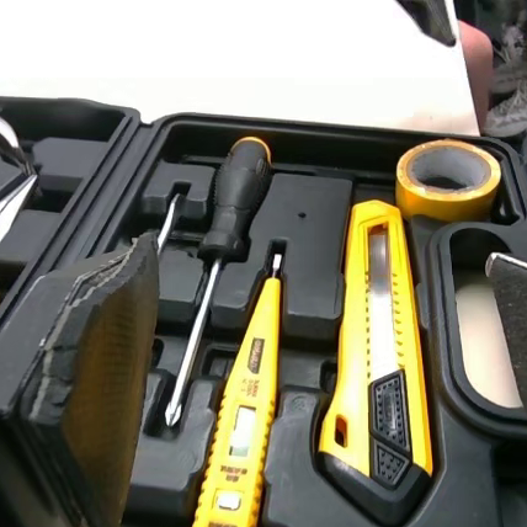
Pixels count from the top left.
For a viewer looking at a mirror reflection of this photo, which item sits on the right-hand side, the tape roll or the yellow tester?
Answer: the yellow tester
Towing the tape roll and the yellow tester away from the lens together, is the yellow tester the trailing one?
Answer: yes
Would shifting the yellow tester a little to the left in the picture bring it closer to the tape roll there?
Answer: no
Using a depth slice that isolates whichever of the tape roll and the yellow tester is nearer, would the slice contain the yellow tester?
Answer: yes
Sorting by position in the frame with the lowest in the image listed first, which of the tape roll or the yellow tester comes first?
Answer: the yellow tester
